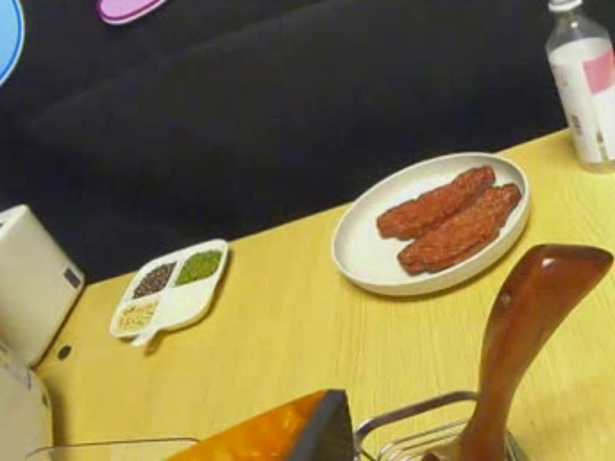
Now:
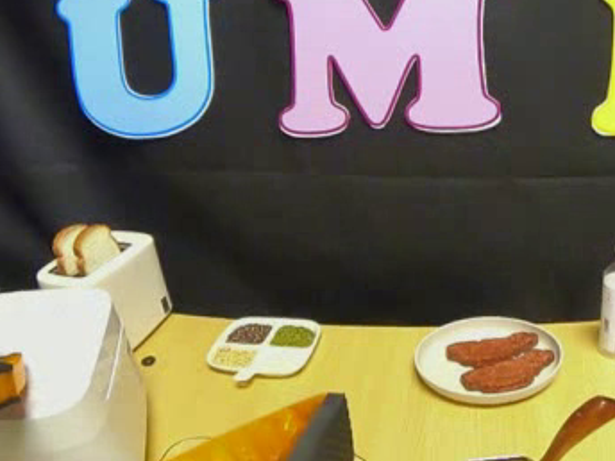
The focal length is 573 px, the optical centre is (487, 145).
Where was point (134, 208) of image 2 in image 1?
[9, 181]
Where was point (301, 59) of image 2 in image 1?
out of view
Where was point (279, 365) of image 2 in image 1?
[183, 310]
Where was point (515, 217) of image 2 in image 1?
[419, 27]
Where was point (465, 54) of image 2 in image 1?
out of view
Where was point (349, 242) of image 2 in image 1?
[232, 125]
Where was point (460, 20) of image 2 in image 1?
out of view
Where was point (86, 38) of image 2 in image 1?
out of view
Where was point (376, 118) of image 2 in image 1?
out of view
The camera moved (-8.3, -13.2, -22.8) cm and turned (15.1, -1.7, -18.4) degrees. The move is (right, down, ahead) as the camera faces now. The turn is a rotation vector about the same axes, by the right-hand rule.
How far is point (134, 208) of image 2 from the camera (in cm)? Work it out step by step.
Match in image 1: (9, 181)
Lens distortion: too large to triangulate
Depth ≈ 88.4 cm
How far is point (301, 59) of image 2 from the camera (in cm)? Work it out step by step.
Match in image 1: out of view, so can't triangulate
Depth ≈ 86.9 cm
